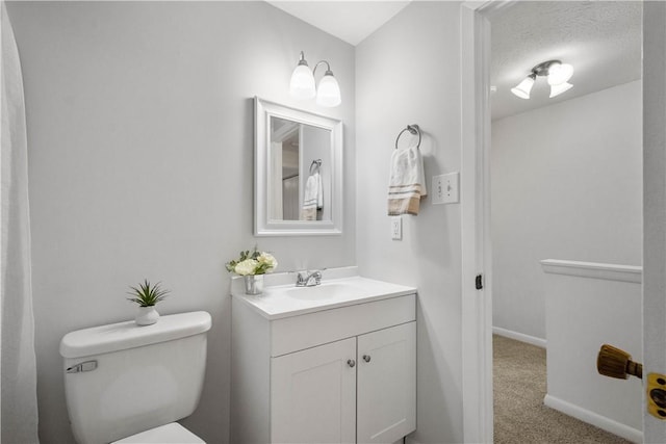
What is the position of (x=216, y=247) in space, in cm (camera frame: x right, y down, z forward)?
(-57, 13, 149)

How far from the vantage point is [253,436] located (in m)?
1.27

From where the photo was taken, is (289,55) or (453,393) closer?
(453,393)

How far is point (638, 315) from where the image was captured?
1.59m

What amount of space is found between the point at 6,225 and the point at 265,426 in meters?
1.10

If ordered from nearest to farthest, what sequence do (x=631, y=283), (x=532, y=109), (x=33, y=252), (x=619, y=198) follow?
(x=33, y=252) → (x=631, y=283) → (x=619, y=198) → (x=532, y=109)

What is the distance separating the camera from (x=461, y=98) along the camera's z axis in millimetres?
1369

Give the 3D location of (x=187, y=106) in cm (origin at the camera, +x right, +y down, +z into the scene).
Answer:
(-68, -54, 142)

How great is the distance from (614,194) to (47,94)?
3723 millimetres

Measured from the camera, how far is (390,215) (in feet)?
5.28

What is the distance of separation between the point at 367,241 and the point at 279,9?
1444mm

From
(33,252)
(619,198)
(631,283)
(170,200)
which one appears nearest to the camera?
(33,252)

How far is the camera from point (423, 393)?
4.99 ft

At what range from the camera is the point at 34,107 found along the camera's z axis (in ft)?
3.63

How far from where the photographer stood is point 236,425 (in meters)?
1.43

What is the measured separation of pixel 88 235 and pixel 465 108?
5.44 feet

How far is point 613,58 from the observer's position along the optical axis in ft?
6.98

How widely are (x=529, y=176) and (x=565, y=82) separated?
3.42 ft

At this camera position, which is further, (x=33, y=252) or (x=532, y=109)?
(x=532, y=109)

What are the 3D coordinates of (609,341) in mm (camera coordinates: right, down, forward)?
(1557, 674, 1707)

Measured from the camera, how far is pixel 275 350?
1.14 m

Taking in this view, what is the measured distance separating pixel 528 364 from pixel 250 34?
3172 mm

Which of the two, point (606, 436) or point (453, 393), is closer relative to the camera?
point (453, 393)
